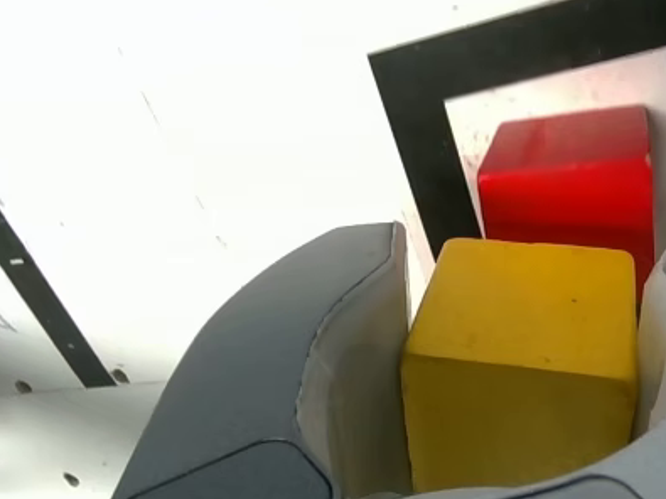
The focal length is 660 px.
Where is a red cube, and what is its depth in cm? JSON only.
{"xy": [565, 179], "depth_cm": 14.7}
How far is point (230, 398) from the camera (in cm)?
8.0
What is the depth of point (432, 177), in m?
0.204
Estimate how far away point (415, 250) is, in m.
0.220
